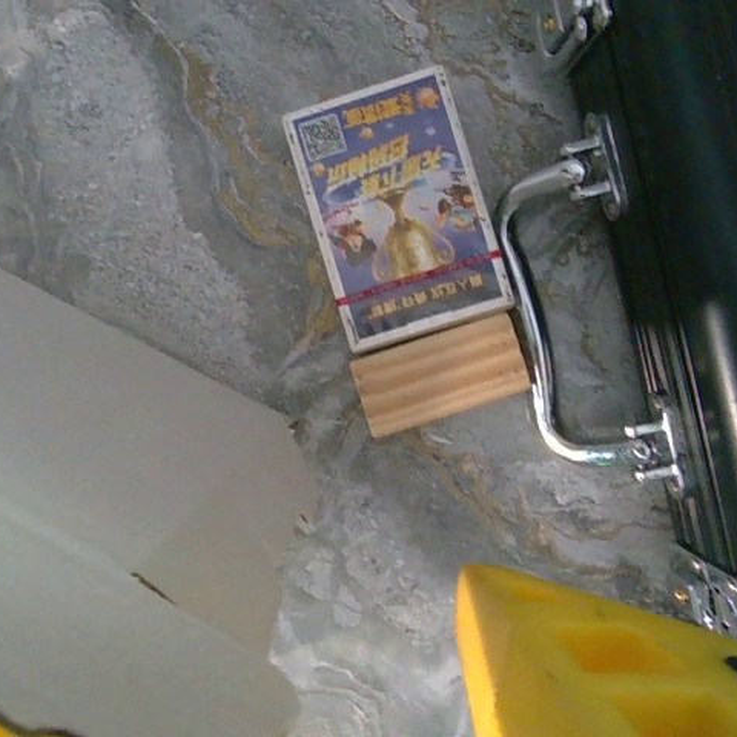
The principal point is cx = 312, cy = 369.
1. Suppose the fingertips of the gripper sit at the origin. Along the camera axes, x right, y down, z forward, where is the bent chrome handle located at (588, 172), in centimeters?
(8.9, -9.9, 10.1)
